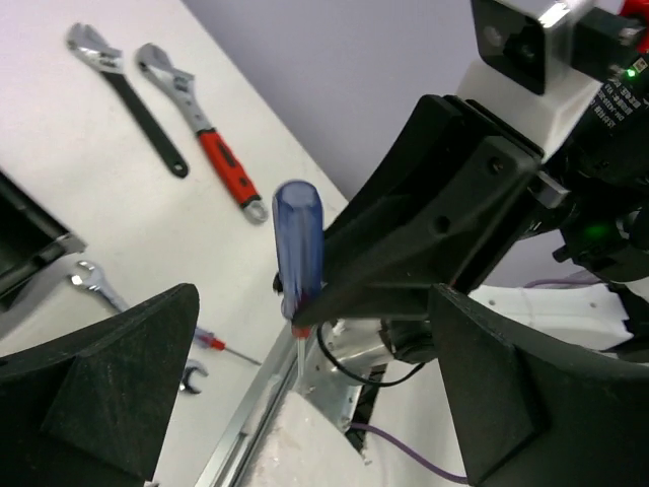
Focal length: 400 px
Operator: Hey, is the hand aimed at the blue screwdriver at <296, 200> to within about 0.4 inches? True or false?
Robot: False.
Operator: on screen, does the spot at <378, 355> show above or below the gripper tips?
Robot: Below.
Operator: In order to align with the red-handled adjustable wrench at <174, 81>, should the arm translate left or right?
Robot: Left.
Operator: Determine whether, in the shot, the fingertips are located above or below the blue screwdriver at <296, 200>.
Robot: Below.
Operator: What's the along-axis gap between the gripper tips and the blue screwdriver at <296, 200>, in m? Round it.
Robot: ~0.03 meters.
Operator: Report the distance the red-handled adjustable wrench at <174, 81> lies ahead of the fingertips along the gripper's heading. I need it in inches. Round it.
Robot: ~15 inches.
